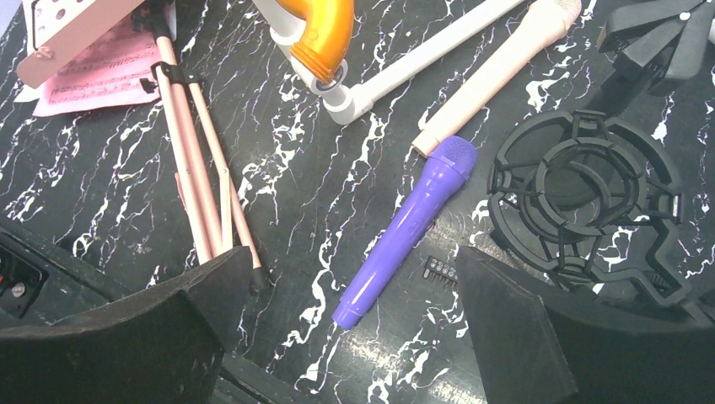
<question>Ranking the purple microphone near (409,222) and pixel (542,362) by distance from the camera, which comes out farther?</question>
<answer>the purple microphone near (409,222)</answer>
